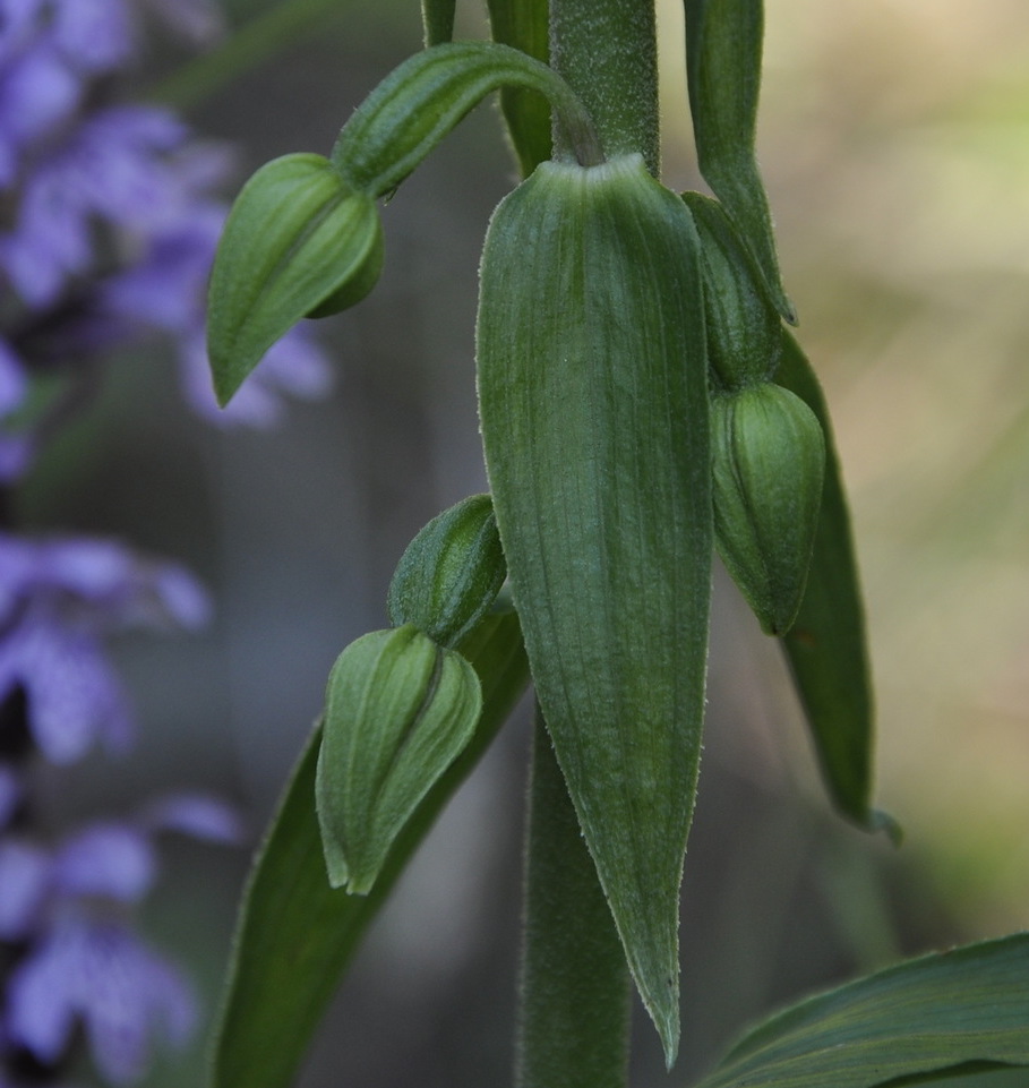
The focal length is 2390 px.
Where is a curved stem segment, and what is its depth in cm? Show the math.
Pixel: (445, 105)
Edge pixels: (339, 137), (565, 83)
Span in pixels = √((565 − 339)² + (137 − 83)²) = 232 px
Actual span ≈ 1.0 cm
Distance from the camera = focal length × actual span / span in pixels = 2390 × 1.0 / 232 = 10.3 cm
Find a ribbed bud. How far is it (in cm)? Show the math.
Pixel: (387, 743)
Edge pixels: (337, 885), (423, 634)
Span in pixels = √((423 − 337)² + (885 − 634)²) = 265 px
Actual span ≈ 1.2 cm
Distance from the camera = focal length × actual span / span in pixels = 2390 × 1.2 / 265 = 10.8 cm
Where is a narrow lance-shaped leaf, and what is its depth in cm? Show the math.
Pixel: (607, 515)
Edge pixels: (580, 169), (668, 1059)
Span in pixels = √((668 − 580)² + (1059 − 169)²) = 894 px
Actual span ≈ 3.9 cm
Distance from the camera = focal length × actual span / span in pixels = 2390 × 3.9 / 894 = 10.4 cm
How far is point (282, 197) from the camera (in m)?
0.103
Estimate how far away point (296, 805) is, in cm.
12.8
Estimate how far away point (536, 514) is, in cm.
10.5
